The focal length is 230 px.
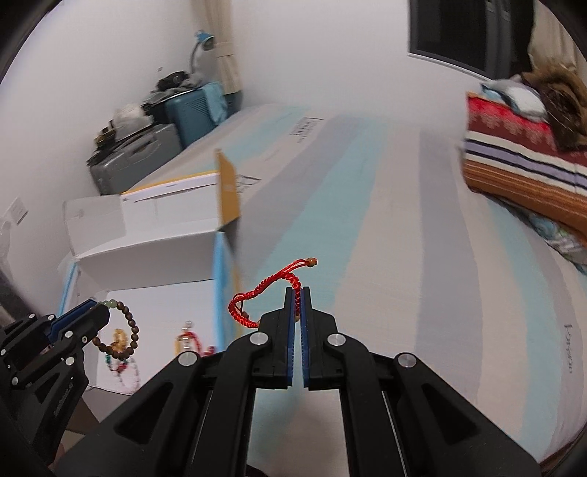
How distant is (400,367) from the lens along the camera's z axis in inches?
2.46

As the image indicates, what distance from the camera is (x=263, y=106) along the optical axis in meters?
1.144

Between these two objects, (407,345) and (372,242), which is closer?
(407,345)

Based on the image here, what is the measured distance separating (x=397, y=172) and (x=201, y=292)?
68.9cm

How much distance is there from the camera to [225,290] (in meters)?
0.281

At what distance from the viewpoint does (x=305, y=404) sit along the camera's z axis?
0.250 metres

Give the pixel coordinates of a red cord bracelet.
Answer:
(264, 294)

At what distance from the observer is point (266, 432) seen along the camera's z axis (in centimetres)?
22.0

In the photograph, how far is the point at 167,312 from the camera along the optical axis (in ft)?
1.141

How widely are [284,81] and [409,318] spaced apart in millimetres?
1281

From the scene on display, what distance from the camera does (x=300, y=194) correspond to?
0.604 m

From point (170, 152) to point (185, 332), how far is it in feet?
3.080

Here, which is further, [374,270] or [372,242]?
[372,242]

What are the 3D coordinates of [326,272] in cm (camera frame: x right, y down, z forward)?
(5.0, 6.1, 41.1)

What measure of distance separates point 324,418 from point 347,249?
0.318 meters

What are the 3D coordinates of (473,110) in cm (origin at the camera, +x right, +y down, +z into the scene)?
(65.6, -48.8, 55.7)

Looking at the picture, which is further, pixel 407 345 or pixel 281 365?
pixel 407 345

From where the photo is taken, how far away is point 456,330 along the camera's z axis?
0.302 metres
